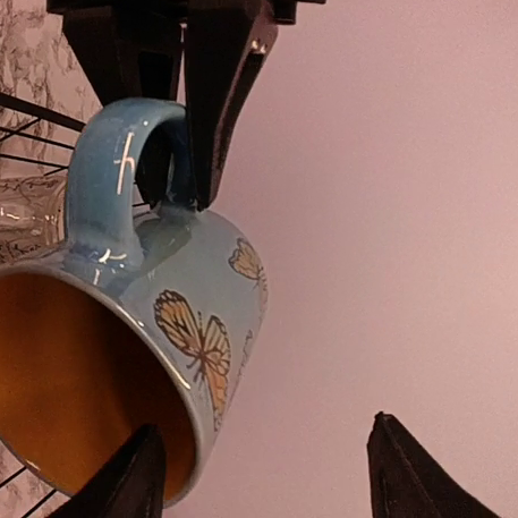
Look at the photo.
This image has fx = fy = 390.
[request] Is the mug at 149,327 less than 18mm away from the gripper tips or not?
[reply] No.
